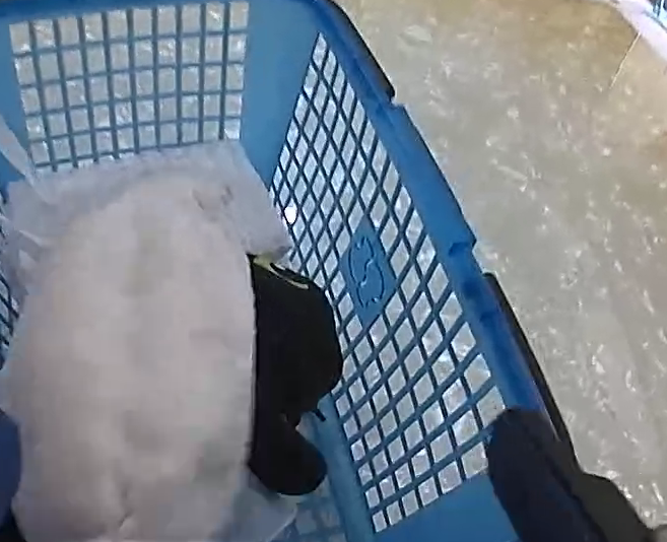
I'm trying to figure out if the spot at (124, 392) or the spot at (604, 273) is closer to the camera. Which? Tell me briefly. Answer: The spot at (124, 392) is closer to the camera.
So how far away from us is the spot at (294, 515) in this picture? Tell me briefly. Answer: Around 0.250 m.
Measure the spot at (492, 47) to the spot at (369, 97), straight line. Tell me briefly. Answer: Around 0.324 m, point to point.
